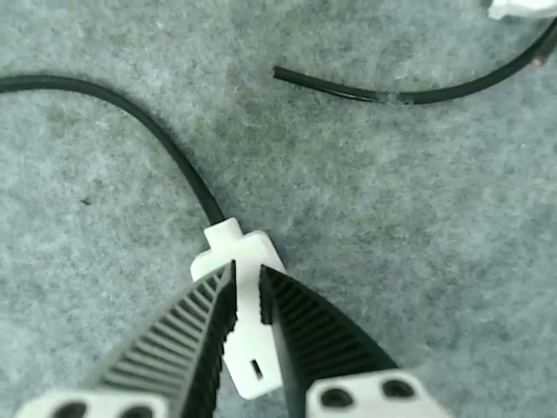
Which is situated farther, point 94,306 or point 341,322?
point 94,306

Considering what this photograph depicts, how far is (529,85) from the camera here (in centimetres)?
13.0

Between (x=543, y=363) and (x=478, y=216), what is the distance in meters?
0.07

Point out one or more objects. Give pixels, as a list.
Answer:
- black cable [134, 110]

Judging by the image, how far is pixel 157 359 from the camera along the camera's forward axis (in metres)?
0.08

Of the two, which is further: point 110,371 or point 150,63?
point 150,63

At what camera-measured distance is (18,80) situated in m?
0.12

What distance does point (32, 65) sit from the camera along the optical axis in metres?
0.12

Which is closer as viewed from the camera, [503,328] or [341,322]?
[341,322]

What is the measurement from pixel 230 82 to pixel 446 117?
0.235 feet

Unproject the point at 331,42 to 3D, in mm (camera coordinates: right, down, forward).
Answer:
(17, -52, 124)

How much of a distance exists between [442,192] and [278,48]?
0.07 meters

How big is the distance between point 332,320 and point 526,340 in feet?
0.33

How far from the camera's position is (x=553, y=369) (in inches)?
6.07

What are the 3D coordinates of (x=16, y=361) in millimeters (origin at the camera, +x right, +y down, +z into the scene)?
(-94, 55, 141)

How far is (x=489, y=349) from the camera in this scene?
0.15m

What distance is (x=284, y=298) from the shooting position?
0.11 m

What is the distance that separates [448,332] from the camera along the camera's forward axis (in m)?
0.15
